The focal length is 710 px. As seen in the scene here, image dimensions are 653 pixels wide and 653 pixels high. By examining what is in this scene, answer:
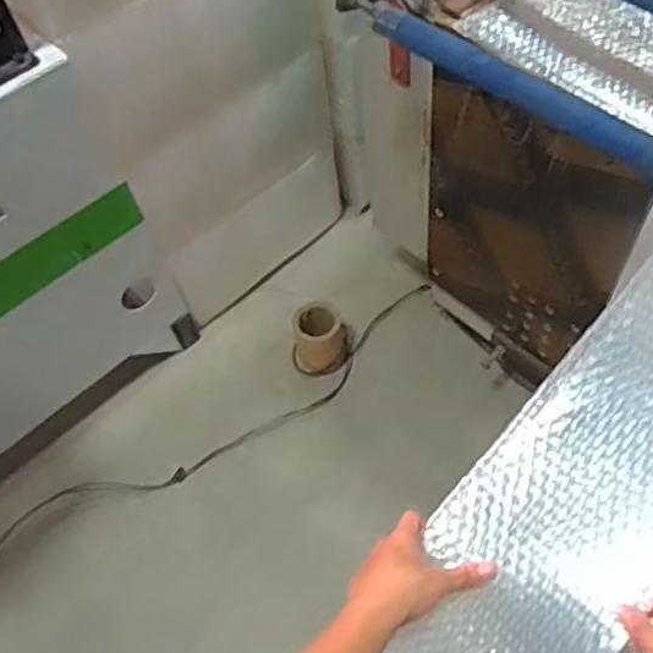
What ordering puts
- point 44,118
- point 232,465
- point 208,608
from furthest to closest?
point 232,465 → point 208,608 → point 44,118

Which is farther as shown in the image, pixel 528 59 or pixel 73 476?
pixel 73 476

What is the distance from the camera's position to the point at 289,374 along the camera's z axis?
1593 mm

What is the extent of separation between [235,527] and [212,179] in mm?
655

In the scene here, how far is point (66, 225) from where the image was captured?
1.192 metres

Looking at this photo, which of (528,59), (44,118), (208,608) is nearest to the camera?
(528,59)

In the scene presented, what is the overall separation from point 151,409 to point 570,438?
1.112 metres

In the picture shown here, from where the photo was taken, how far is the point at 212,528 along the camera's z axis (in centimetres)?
133.9

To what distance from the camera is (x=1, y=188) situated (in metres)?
1.076

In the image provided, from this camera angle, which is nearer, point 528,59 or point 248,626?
point 528,59

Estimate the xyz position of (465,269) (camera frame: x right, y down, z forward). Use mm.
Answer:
(257, -104, 1294)

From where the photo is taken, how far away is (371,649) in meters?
0.482

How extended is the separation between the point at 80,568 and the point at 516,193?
1038 millimetres

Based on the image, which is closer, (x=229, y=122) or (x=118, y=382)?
(x=229, y=122)

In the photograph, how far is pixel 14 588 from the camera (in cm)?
135.8

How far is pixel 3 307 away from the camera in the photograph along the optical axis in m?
1.206

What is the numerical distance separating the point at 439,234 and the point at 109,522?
0.839 m

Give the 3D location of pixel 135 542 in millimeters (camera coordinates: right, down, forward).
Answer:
(-360, 409, 1370)

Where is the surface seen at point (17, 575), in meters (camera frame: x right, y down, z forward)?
(-0.575, 0.466, 1.370)

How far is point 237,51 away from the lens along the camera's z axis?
4.023 ft

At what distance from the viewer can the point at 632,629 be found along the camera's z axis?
49.7cm

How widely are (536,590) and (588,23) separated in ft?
2.300

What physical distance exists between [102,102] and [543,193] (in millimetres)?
665
